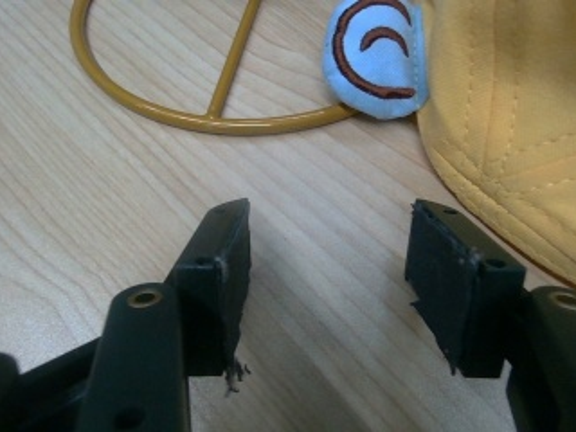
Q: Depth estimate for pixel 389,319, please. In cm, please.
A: Roughly 10.4 cm from the viewpoint.
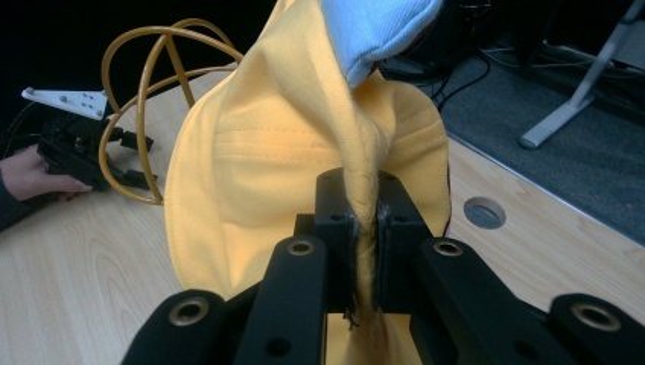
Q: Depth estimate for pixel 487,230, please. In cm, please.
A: Roughly 39.6 cm from the viewpoint.
